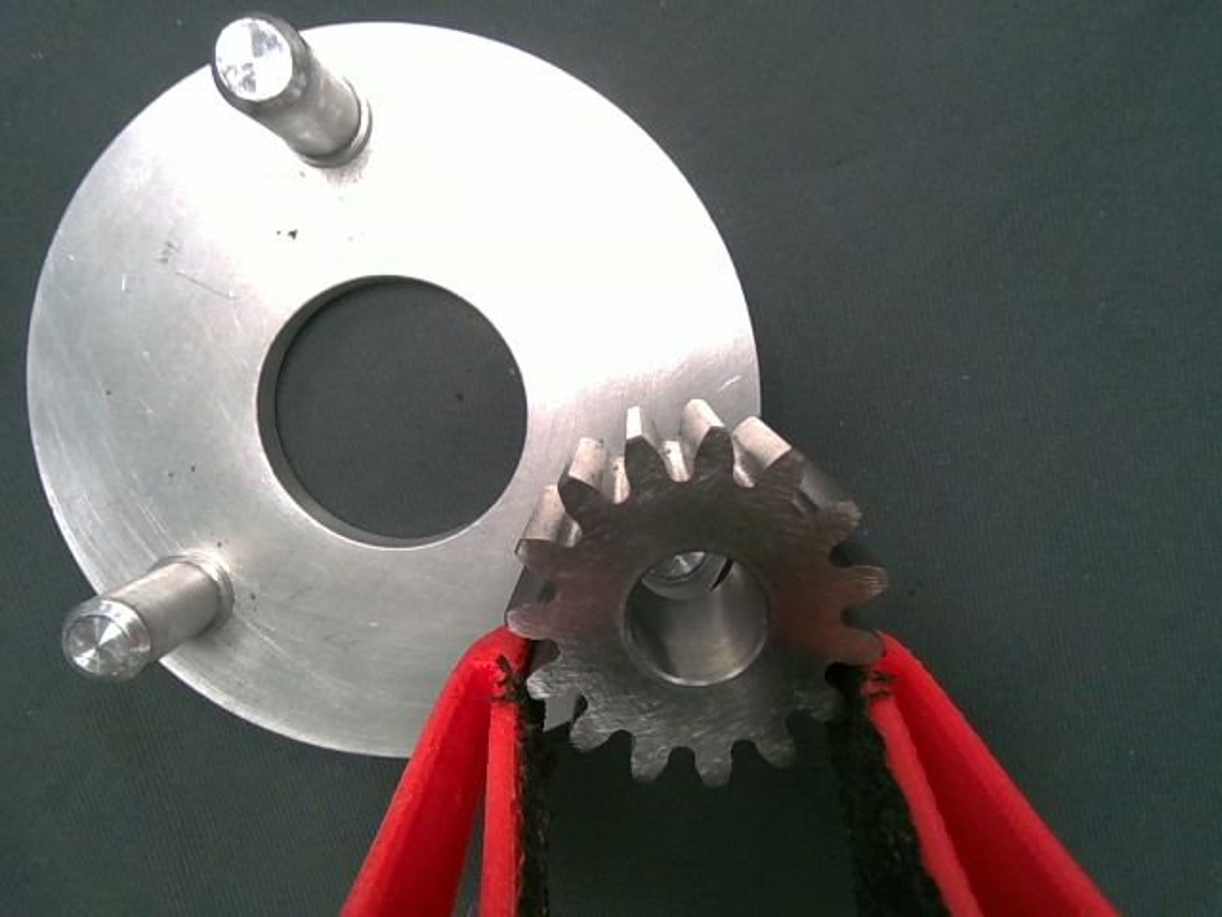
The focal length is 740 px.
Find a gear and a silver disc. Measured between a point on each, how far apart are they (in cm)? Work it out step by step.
Gear: pixel (736, 619), depth ≈ 8.4 cm
Silver disc: pixel (503, 186), depth ≈ 13.0 cm
Difference in the image plane ≈ 7.6 cm
Depth difference = 13.0 − 8.4 = 4.6 cm
Distance = √(difference in the image plane² + depth difference²) = √(7.6² + 4.6²) = 8.9 cm
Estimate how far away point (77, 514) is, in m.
0.137
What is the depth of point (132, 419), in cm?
13.5
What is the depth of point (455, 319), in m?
0.138
